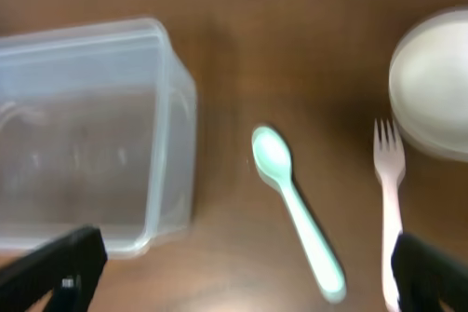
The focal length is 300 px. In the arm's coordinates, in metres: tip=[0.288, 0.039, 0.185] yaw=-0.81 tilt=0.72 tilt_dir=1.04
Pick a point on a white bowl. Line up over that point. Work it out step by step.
White bowl: at (466, 71)
Where the gripper would land: (293, 233)
Offset right in the image: about 0.162 m
Offset up in the image: about 0.145 m
Image right, in the arm's axes = (cos(yaw), sin(yaw)) = (cos(-0.81), sin(-0.81)) = (0.689, -0.724)
Image up, in the arm's axes = (-sin(yaw), cos(yaw)) = (0.724, 0.689)
Move = offset right * image right + offset up * image up = 0.162 * (0.689, -0.724) + 0.145 * (0.724, 0.689) = (0.217, -0.017) m
New position = tip + move = (0.288, 0.039) + (0.217, -0.017) = (0.505, 0.022) m
Distance to move = sqrt(0.217^2 + (-0.017)^2) = 0.218 m
Already lined up (within 0.02 m)? 0.218 >= 0.02, so no
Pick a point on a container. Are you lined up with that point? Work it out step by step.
Container: at (73, 98)
Where the gripper would land: (293, 233)
Offset right in the image: about -0.265 m
Offset up in the image: about 0.155 m
Image right, in the arm's axes = (cos(yaw), sin(yaw)) = (cos(-0.81), sin(-0.81)) = (0.689, -0.724)
Image up, in the arm's axes = (-sin(yaw), cos(yaw)) = (0.724, 0.689)
Move = offset right * image right + offset up * image up = -0.265 * (0.689, -0.724) + 0.155 * (0.724, 0.689) = (-0.070, 0.299) m
New position = tip + move = (0.288, 0.039) + (-0.070, 0.299) = (0.218, 0.338) m
Distance to move = sqrt((-0.070)^2 + 0.299^2) = 0.307 m
Lined up (within 0.02 m)? 0.307 >= 0.02, so no
